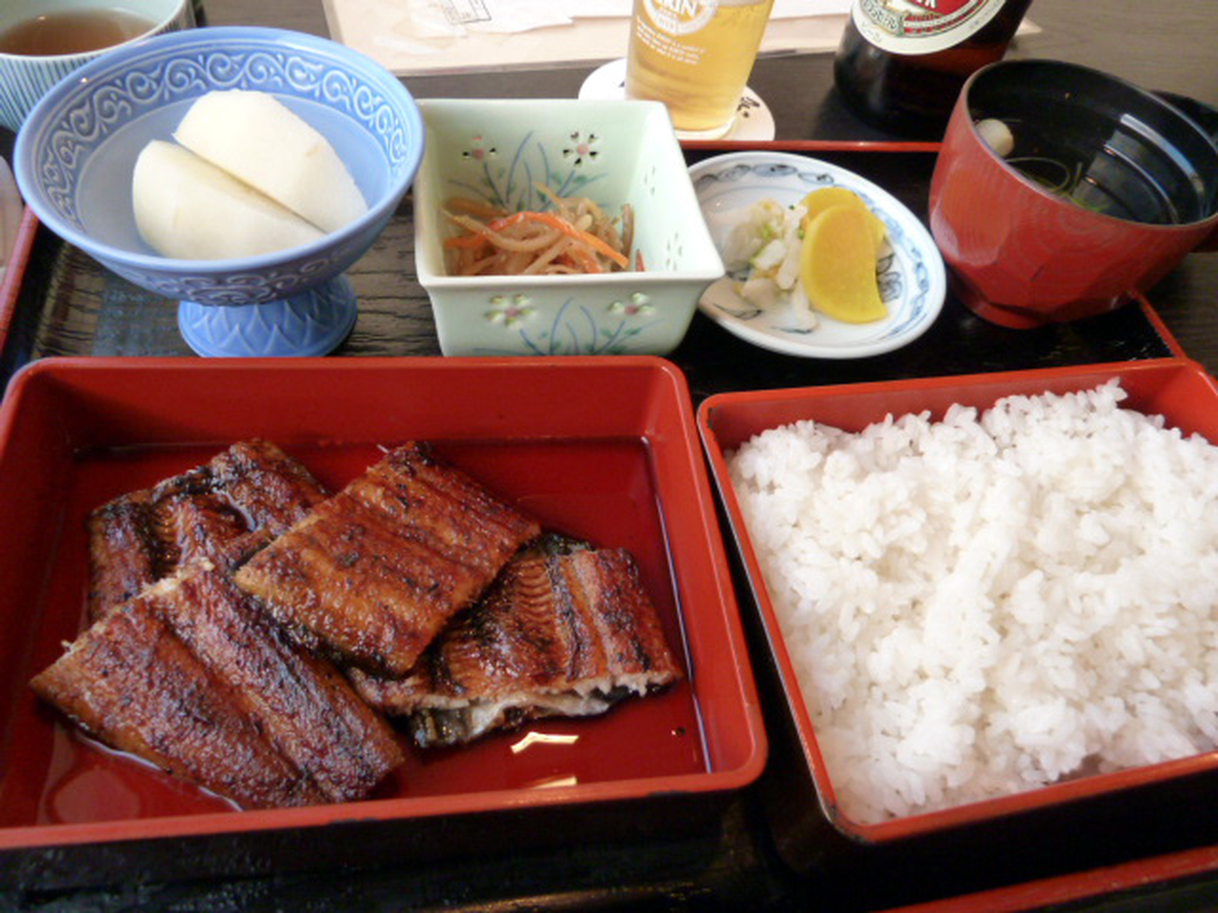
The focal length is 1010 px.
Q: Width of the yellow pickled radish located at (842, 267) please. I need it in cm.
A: 2.6 cm
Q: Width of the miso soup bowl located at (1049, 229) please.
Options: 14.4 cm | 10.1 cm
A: 10.1 cm
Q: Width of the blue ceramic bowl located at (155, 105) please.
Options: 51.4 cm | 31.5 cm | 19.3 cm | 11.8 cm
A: 11.8 cm
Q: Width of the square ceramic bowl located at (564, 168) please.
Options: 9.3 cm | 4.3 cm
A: 9.3 cm
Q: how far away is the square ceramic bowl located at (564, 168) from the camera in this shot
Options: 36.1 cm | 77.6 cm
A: 36.1 cm
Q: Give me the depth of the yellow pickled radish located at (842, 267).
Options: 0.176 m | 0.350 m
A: 0.350 m
